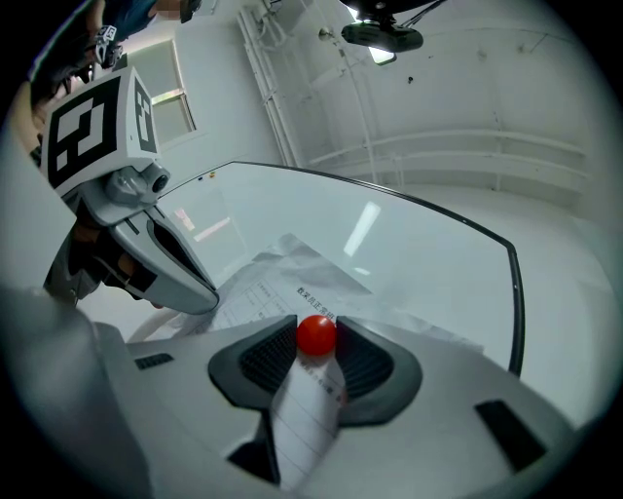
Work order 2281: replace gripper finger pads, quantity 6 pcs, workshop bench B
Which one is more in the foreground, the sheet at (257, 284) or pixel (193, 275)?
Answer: pixel (193, 275)
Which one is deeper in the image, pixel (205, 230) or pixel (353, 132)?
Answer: pixel (353, 132)
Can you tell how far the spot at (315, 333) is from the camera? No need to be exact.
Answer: 4 inches
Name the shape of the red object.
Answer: Round, like a ball
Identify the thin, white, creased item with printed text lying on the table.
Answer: It is a sheet of printed paper.
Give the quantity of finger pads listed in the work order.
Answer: 6 pcs
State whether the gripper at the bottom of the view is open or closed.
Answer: Partly closed, gripping something
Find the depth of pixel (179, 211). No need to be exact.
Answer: 14 inches
